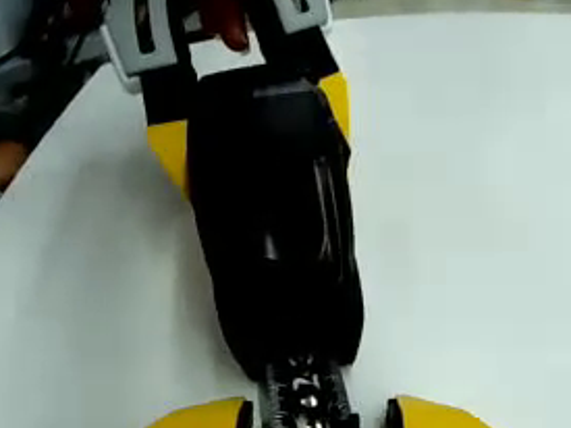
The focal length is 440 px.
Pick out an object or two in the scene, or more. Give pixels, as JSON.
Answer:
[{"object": "case", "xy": [283, 202]}]

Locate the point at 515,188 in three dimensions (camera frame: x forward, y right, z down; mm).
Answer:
(200, 116, -12)

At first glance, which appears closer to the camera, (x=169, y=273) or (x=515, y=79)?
(x=169, y=273)

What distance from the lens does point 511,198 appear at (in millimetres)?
194

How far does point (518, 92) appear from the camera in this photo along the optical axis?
0.280 m

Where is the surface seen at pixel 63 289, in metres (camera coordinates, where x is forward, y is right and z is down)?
(0.179, -0.100, 0.035)

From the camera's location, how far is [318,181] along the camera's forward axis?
0.418 feet

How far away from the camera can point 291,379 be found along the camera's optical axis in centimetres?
12.6

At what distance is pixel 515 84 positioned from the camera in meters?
0.291

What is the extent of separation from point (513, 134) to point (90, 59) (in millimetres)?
1033

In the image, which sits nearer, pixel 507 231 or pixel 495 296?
pixel 495 296

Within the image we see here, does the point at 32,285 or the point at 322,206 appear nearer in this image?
the point at 322,206

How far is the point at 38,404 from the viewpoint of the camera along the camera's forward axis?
5.31 inches

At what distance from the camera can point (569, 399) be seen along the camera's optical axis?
0.114 meters

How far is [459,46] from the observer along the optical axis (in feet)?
1.170

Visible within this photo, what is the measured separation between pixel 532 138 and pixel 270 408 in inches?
8.45

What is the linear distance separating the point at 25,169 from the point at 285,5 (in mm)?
223

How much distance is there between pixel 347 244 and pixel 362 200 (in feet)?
0.264
